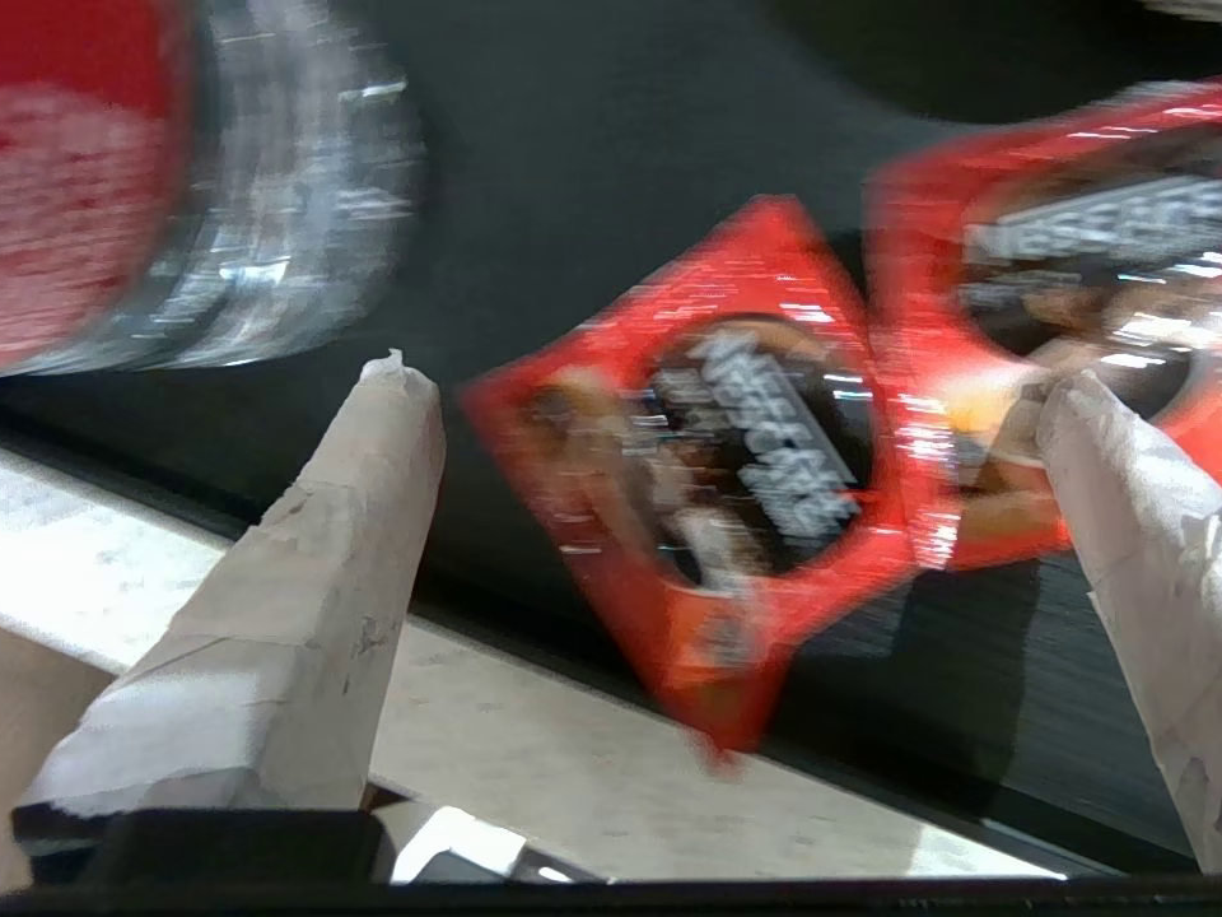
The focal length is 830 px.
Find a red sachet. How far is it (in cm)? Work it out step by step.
Location: (688, 434)
Edge pixels: (623, 296), (835, 619)
Size in pixels = sqrt((835 - 623)^2 + (619 - 296)^2) = 386 px
Physical size ≈ 6.0 cm
Depth = focal length * physical size / size in pixels = 830 * 6.0 / 386 = 12.9 cm
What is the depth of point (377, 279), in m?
0.135
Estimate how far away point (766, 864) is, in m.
0.142
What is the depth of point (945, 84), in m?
0.118
